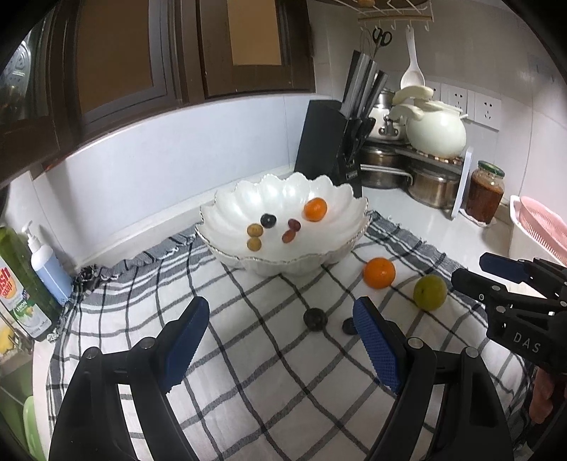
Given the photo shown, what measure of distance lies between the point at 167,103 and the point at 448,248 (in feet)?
2.301

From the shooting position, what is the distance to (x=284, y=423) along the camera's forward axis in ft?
0.505

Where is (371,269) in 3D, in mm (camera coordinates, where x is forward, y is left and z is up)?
(274, -121, -38)

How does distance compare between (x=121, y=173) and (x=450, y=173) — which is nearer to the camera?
(x=121, y=173)

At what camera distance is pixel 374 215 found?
0.426 meters

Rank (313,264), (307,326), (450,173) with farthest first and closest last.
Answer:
(450,173), (313,264), (307,326)

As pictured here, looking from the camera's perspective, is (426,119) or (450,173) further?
(450,173)

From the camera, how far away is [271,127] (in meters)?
0.480

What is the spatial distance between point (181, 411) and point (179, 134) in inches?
17.54

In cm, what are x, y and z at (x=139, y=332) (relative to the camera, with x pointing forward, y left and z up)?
(24.1, 20.1, -12.9)

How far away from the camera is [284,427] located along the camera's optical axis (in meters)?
0.151

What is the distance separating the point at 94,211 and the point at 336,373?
476 millimetres

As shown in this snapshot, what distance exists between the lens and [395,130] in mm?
449

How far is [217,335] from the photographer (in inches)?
9.60

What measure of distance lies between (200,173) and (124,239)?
21.4 cm

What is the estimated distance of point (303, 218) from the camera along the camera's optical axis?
1.391 ft

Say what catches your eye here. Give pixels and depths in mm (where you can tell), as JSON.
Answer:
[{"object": "black knife block", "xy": [330, 149], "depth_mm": 406}, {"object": "green citrus", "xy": [430, 293], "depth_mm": 219}, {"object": "white scalloped bowl", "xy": [245, 202], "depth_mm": 440}, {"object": "checked cloth", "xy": [248, 372], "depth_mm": 202}, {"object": "dark wrinkled fruit", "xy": [314, 318], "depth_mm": 234}, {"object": "small dark fruit", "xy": [349, 325]}]

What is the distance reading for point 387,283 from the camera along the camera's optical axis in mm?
267
